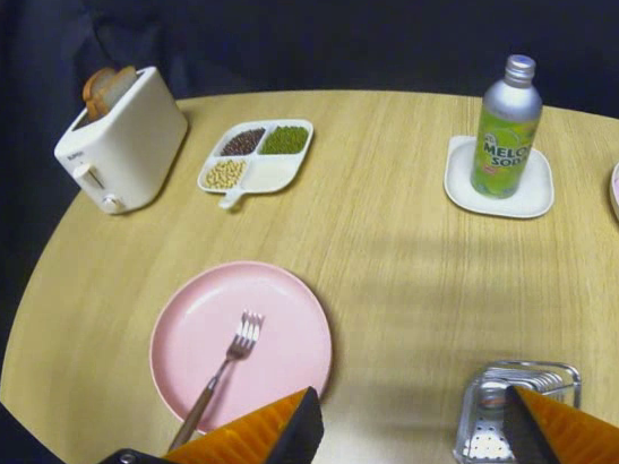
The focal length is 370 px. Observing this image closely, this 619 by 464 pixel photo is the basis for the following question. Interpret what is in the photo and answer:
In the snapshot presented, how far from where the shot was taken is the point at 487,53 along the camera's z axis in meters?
0.49

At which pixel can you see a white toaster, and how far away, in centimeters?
[123,145], 43.2 centimeters

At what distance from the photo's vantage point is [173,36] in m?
0.69

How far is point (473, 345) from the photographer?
291mm

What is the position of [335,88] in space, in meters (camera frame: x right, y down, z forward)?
(0.035, -0.318, 0.674)

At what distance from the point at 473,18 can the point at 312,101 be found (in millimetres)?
300

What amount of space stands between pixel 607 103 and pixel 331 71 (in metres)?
0.51

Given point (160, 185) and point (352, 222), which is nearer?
point (352, 222)

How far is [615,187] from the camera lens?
320mm

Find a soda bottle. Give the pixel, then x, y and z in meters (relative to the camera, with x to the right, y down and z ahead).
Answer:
(506, 130), at (0.171, -0.109, 0.288)

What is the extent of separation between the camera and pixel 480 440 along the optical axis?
225mm

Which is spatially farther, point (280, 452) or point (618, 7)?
point (618, 7)

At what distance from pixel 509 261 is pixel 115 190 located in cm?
50.5

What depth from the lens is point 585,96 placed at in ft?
1.51

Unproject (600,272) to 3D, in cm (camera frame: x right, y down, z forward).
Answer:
(29.1, 4.6, 29.0)

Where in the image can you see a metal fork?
(224, 370)

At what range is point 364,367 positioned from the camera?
30.8 centimetres

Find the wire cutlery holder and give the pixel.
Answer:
(497, 413)

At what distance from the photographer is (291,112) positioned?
1.864 ft

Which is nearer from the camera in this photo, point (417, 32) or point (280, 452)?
point (280, 452)

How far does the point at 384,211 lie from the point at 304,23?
1.451 ft

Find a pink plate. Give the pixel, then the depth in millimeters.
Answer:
[281,323], 350 millimeters
